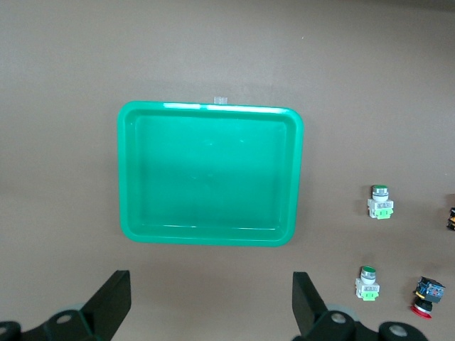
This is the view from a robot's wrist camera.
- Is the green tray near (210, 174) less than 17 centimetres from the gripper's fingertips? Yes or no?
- no
